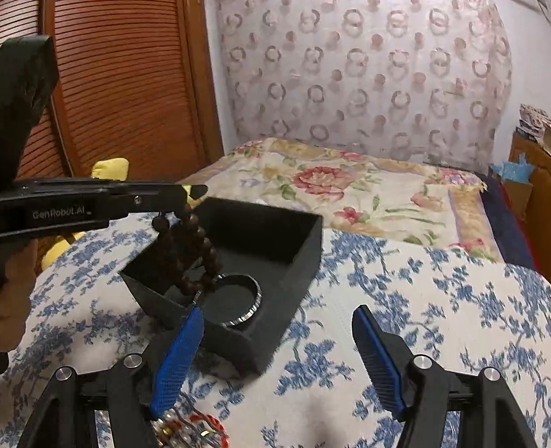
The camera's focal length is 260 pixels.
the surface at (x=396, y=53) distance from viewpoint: 139.7 cm
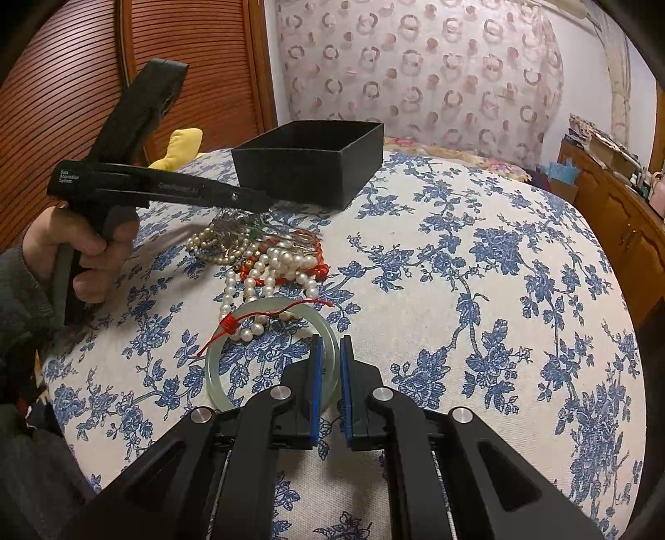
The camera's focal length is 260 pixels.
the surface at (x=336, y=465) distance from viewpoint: 9.1 cm
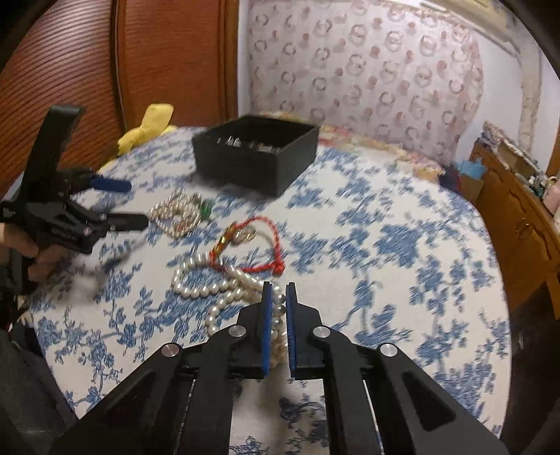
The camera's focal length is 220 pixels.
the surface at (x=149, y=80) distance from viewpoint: 65.3 cm
